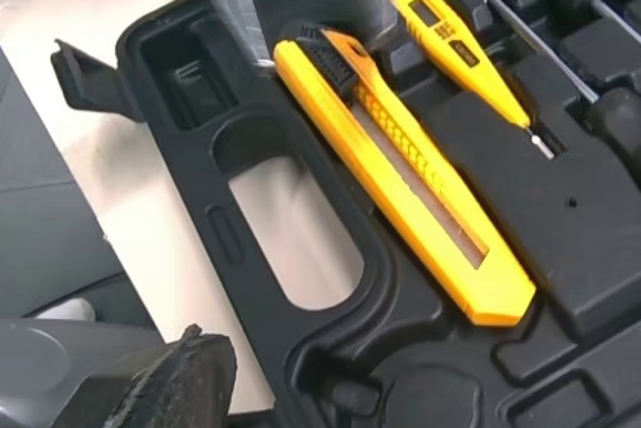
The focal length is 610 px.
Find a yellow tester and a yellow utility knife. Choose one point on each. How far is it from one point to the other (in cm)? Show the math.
Yellow tester: pixel (453, 37), depth ~ 21.9 cm
Yellow utility knife: pixel (410, 180), depth ~ 20.0 cm
Difference across the image ~ 5.8 cm
Depth difference = 21.9 - 20.0 = 1.9 cm
Distance = sqrt(difference across the image**2 + depth difference**2) = sqrt(5.8**2 + 1.9**2) = 6.1 cm
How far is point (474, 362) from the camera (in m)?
0.18
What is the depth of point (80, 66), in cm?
20.8
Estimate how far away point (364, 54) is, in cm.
22.2
